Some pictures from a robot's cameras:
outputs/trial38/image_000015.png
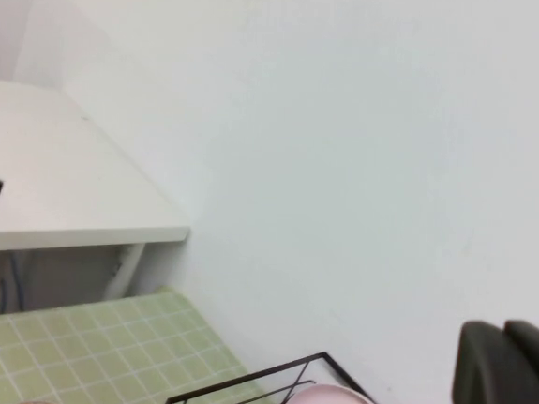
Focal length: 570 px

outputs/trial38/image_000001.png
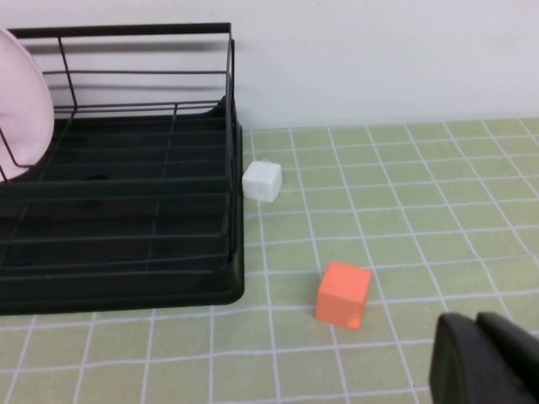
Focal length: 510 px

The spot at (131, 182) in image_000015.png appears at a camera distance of 115 centimeters.
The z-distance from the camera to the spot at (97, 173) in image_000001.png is 52 centimeters.
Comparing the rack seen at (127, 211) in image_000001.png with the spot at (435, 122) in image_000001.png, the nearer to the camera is the rack seen at (127, 211) in image_000001.png.
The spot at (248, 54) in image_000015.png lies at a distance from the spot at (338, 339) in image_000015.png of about 49 centimeters.
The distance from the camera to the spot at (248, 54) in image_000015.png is 98 centimeters.
